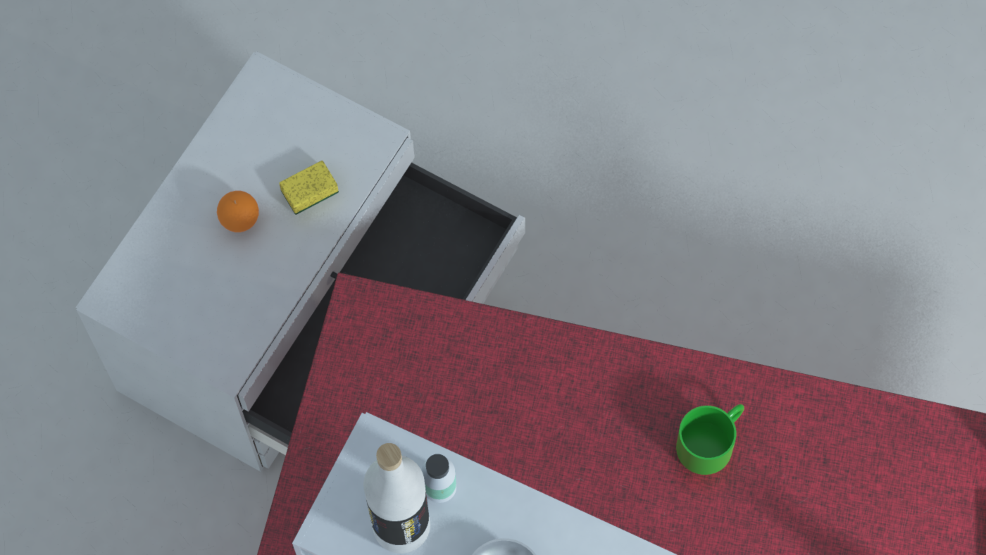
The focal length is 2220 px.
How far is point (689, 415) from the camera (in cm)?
341.7
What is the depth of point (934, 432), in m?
3.468
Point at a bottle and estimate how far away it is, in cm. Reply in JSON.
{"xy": [439, 478], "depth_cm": 286.7}
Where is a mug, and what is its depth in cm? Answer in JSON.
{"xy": [707, 438], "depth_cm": 346.5}
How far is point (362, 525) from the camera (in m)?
2.931
